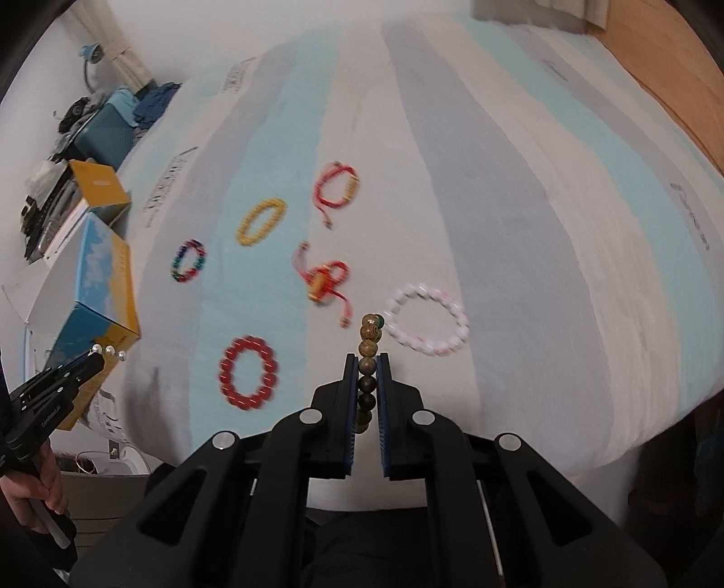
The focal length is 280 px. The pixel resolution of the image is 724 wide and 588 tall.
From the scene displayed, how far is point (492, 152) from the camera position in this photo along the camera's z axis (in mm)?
322

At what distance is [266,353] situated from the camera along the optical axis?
25.6 cm

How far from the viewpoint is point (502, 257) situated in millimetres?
256

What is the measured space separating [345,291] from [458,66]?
636 mm

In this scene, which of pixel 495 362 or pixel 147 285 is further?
pixel 147 285

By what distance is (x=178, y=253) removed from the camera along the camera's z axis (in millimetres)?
337

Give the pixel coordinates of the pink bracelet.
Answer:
(426, 319)

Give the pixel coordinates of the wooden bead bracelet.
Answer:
(369, 358)

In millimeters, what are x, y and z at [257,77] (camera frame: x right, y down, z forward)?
(-359, -706, 644)

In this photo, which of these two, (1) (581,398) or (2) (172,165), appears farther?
(2) (172,165)

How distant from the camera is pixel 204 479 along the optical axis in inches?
1.90

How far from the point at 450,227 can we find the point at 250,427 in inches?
11.24

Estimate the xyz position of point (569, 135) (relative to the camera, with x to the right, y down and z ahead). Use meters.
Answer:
(0.345, -0.276, 0.327)

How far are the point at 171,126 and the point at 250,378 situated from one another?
958 mm

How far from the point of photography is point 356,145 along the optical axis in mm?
368

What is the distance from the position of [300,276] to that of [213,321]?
4.60 inches

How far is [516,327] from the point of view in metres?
0.227

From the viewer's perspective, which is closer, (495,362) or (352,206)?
(495,362)

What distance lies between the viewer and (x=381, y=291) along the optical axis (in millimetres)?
262
